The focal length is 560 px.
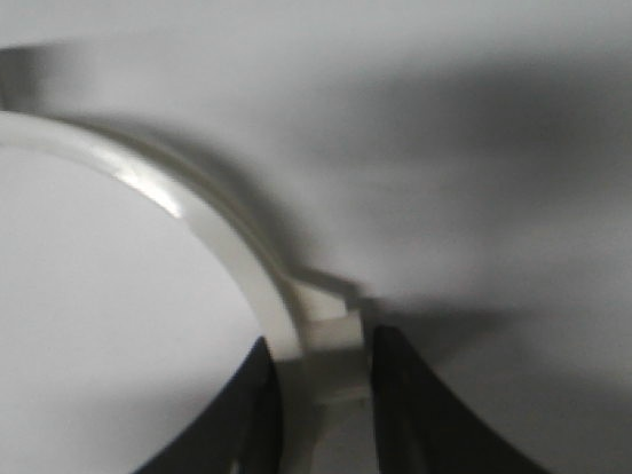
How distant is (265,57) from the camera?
11.5 cm

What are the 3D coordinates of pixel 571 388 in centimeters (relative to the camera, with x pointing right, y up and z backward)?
(5.3, -3.2, -11.8)

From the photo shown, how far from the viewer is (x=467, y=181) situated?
114 mm

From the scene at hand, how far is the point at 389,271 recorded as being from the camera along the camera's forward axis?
118 mm

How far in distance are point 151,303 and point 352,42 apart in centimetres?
7.1

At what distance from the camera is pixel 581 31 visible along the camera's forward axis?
4.26 inches

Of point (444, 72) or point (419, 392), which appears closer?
point (419, 392)

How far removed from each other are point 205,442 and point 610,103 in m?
0.10

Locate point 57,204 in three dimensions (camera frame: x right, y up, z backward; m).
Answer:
(-0.057, 0.007, -0.126)

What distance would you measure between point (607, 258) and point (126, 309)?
0.337 ft

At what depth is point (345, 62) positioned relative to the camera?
0.373 ft

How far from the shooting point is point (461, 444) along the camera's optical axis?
0.244ft

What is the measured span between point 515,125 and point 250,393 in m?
0.07

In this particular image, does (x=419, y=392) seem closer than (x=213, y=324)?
Yes

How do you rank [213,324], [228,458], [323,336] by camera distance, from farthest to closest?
[213,324] → [323,336] → [228,458]

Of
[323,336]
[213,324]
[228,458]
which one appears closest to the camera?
[228,458]

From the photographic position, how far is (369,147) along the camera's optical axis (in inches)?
4.54

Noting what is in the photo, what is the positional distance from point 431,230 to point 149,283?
6.3 cm

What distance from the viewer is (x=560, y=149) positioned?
11.2 centimetres

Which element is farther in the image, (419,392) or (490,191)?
(490,191)

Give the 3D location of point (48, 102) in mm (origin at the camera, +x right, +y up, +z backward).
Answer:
(-57, 29, -121)

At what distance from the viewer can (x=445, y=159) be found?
4.50 inches

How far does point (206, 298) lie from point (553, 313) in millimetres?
74
